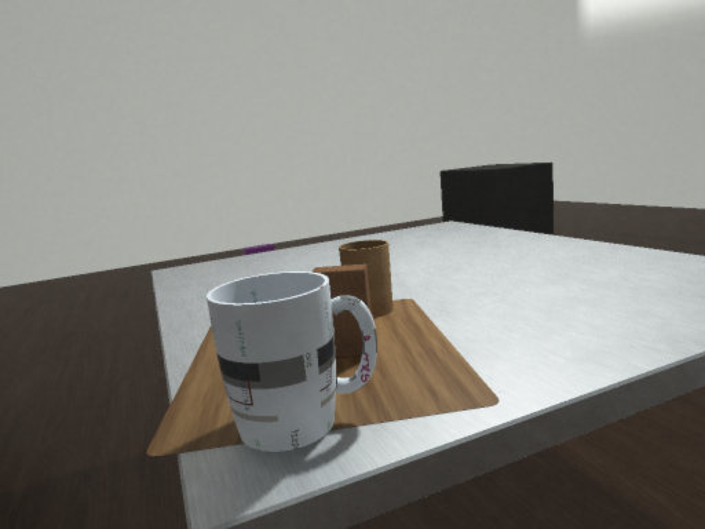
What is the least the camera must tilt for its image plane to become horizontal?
approx. 78 deg
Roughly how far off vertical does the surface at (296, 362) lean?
approx. 2 deg
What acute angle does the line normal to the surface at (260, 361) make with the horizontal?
approx. 2 deg
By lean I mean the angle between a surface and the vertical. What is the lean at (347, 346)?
approx. 0 deg
